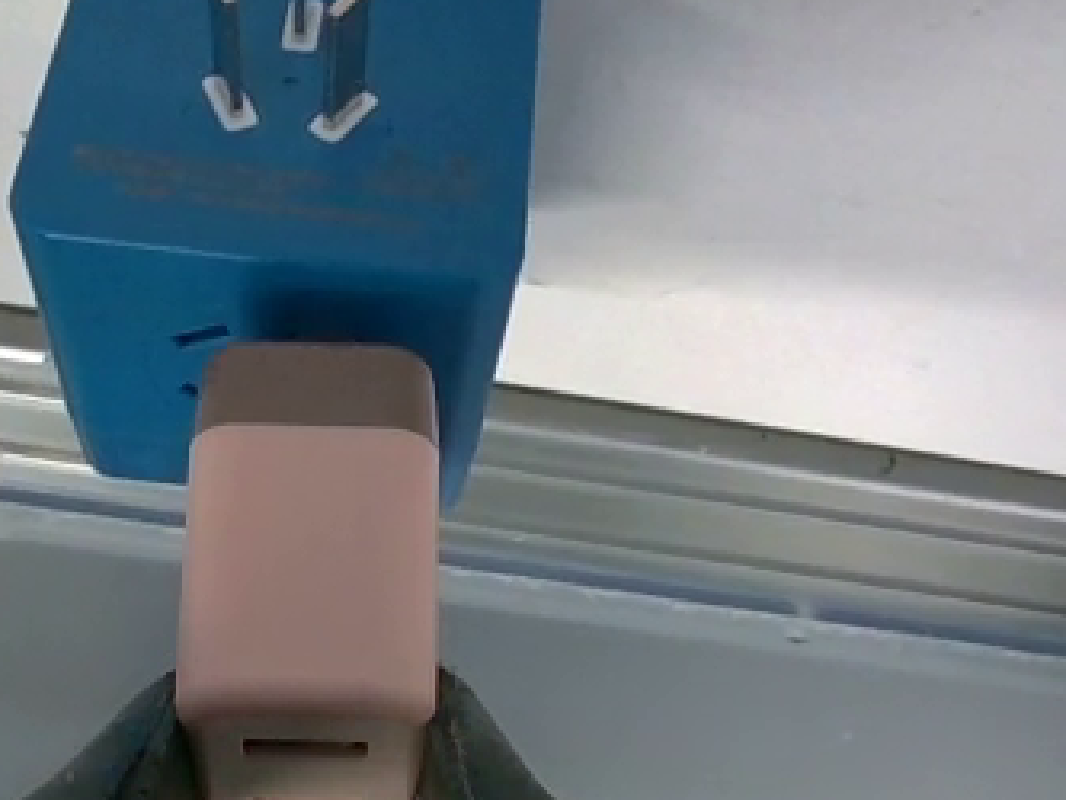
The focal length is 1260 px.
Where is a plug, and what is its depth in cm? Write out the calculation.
Position in the image: (276, 152)
Opposite edges: (19, 163), (527, 196)
Span in pixels = sqrt((527 - 19)**2 + (196 - 163)**2) = 509 px
Actual span ~ 6.0 cm
Distance from the camera = focal length * actual span / span in pixels = 1260 * 6.0 / 509 = 14.9 cm
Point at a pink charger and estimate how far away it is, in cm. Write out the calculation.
Position in the image: (305, 689)
Opposite edges: (183, 584), (436, 591)
Span in pixels = sqrt((436 - 183)**2 + (591 - 584)**2) = 253 px
Actual span ~ 2.5 cm
Distance from the camera = focal length * actual span / span in pixels = 1260 * 2.5 / 253 = 12.5 cm
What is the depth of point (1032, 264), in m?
0.212
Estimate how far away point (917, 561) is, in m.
0.305
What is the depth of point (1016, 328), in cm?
22.7
